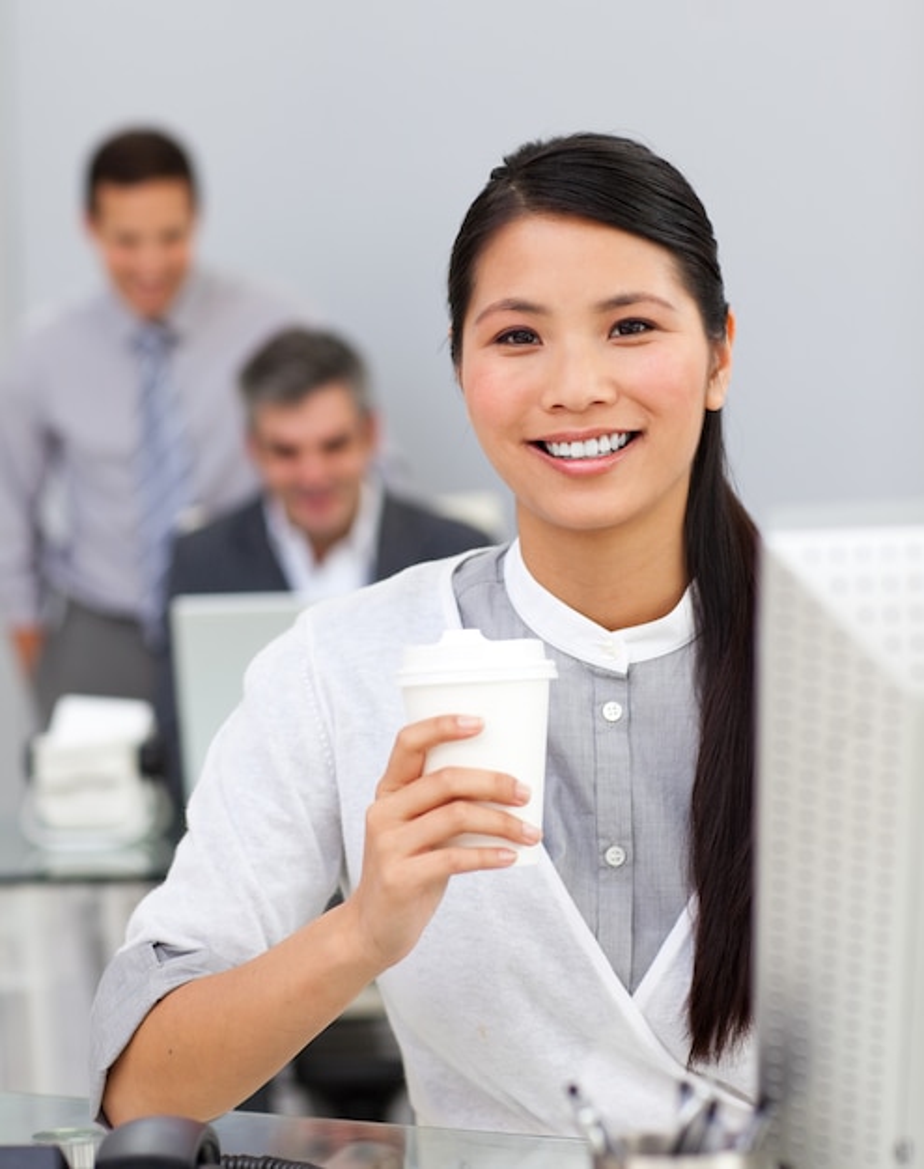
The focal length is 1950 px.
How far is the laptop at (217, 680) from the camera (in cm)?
252.7
